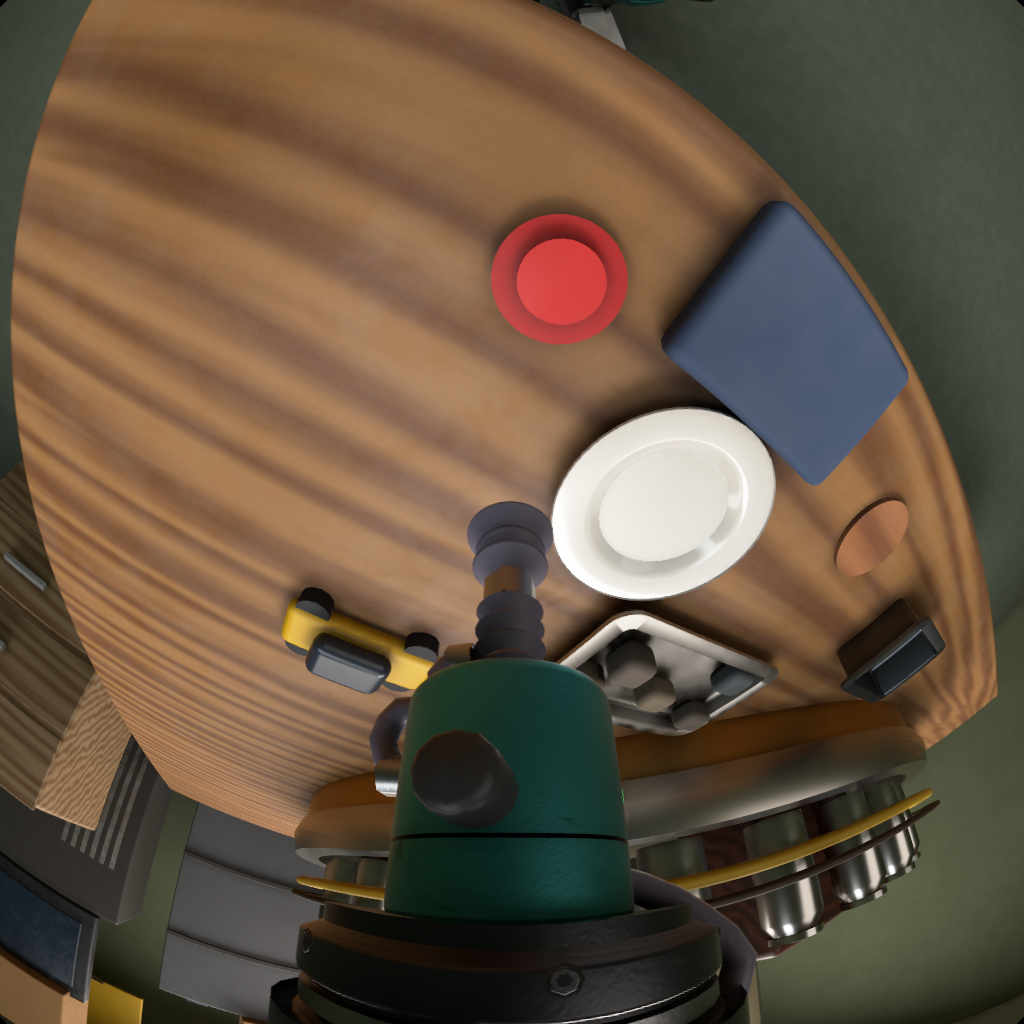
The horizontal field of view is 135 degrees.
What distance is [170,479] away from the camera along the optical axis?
0.24 metres

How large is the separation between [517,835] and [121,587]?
484mm

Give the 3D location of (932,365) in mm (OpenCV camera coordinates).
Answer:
(1279, -446, 818)

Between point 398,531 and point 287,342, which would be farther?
point 398,531

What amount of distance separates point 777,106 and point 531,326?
1014 millimetres

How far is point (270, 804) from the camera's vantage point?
837 millimetres

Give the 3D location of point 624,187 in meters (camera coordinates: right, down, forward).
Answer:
(0.049, -0.141, 0.147)

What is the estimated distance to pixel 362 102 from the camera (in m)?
0.12

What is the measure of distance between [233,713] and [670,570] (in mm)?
571

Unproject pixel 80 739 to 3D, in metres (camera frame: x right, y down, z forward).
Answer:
(-1.226, 0.646, 0.661)

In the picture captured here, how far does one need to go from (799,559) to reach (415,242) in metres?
0.33

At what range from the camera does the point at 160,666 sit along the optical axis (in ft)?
1.33

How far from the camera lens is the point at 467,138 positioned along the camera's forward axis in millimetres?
135

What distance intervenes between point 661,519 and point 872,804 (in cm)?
72.5

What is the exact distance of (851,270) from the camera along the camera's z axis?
158 millimetres

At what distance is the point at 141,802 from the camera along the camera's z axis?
1.07m

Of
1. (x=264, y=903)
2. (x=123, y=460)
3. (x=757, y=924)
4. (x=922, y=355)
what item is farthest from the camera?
(x=264, y=903)

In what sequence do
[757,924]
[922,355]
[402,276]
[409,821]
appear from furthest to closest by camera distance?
1. [922,355]
2. [757,924]
3. [402,276]
4. [409,821]

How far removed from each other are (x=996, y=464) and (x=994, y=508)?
337 millimetres

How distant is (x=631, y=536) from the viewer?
10.19 inches

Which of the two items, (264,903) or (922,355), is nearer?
(922,355)

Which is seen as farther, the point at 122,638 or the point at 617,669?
the point at 122,638

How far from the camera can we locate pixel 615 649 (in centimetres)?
32.3
